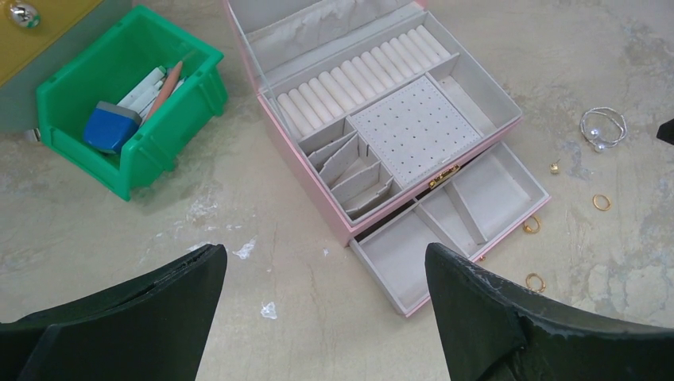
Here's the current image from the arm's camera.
Checking: how far is the shiny green plastic bin near <144, 44> from the pink jewelry box near <389, 110>? Answer: My estimate is 11.7 in.
What does the shiny green plastic bin measure across? Answer: Best guess: 7.2 in.
